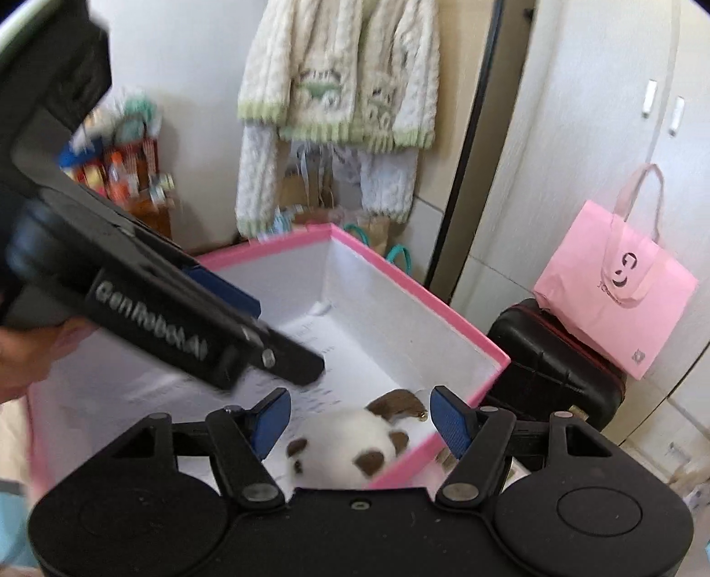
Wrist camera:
Q: Next: the point at [83, 352] or the point at [588, 359], which is closer to the camera?
A: point at [83, 352]
Q: How far does the point at [408, 106] lie from the point of view of this shot in cm? Round it.
A: 85
Q: Compute the depth of the point at [431, 203] in camera coordinates. (Unit: cm) Round it.
A: 110
Q: Tell me whether the point at [210, 114] is closer to the camera than the point at [186, 214].
A: Yes.
Q: What distance separates the point at [186, 214] from the point at [210, 114] in cm? Round it.
A: 45
Q: What depth does the camera see the point at [426, 337] at in cm? Round it.
A: 27
Q: Next, the distance between the point at [588, 359] and the point at [431, 203]. (Unit: cm) Round it.
A: 71
Q: how far away is the point at [408, 106] from the point at [426, 337]
(Unit: cm) Round it.
A: 81
